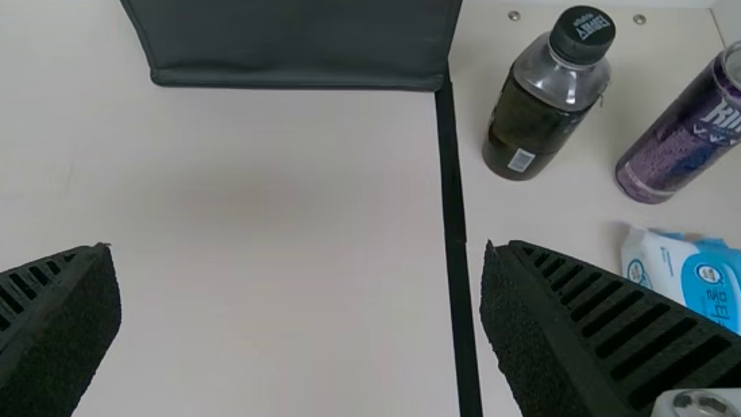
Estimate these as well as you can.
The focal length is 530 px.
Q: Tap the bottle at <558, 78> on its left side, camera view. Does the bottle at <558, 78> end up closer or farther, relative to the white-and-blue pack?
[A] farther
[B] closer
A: B
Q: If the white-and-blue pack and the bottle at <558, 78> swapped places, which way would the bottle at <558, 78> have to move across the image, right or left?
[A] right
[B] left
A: A
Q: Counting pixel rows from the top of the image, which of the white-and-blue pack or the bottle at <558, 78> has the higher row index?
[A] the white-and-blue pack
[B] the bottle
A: A
